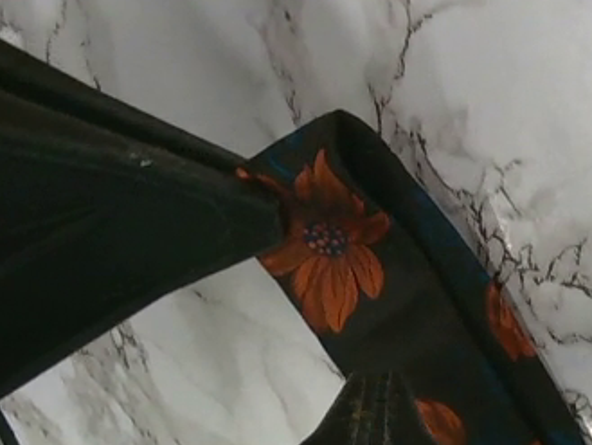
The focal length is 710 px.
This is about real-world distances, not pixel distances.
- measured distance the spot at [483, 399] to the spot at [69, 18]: 16.9 cm
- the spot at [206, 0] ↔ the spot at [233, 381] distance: 11.0 cm
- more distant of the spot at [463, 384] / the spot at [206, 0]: the spot at [206, 0]
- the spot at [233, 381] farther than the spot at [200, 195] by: 8.1 cm
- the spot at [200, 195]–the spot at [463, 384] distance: 7.6 cm
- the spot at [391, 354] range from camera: 16.7 cm
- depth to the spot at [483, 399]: 16.2 cm
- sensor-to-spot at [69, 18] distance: 23.4 cm
